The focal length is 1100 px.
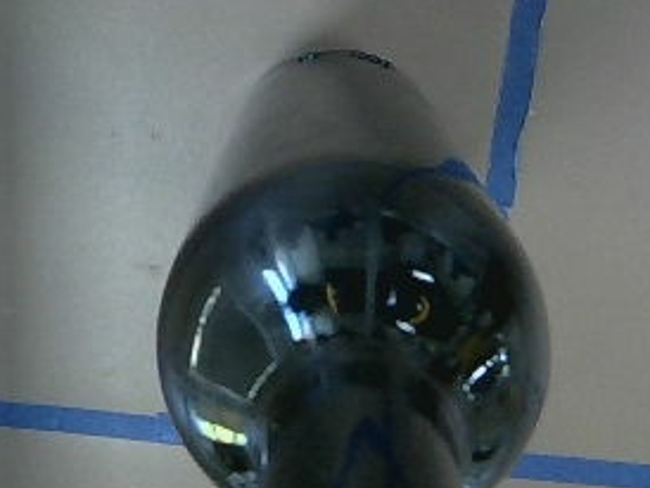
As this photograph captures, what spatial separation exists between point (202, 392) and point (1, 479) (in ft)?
0.73

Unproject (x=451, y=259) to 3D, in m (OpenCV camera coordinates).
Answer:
(0.021, 0.002, 0.189)

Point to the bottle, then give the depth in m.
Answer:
(352, 304), 0.184 m

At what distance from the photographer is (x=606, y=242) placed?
36.0 centimetres

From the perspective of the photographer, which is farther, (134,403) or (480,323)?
(134,403)

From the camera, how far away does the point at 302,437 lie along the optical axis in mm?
165

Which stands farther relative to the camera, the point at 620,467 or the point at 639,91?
the point at 620,467

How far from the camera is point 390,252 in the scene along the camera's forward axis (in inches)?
7.36

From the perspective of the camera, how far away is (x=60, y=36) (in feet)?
1.10

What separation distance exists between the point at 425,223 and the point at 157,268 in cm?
18.6

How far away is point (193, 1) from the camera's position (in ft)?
1.09

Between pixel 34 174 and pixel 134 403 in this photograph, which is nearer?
pixel 34 174

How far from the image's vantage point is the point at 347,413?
164mm

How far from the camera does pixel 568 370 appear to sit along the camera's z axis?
37.5 cm

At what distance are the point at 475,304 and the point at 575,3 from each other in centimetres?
17.5

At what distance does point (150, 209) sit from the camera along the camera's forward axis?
35.5cm

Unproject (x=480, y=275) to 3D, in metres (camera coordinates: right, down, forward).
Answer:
(0.026, 0.005, 0.191)

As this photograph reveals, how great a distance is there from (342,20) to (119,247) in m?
0.10
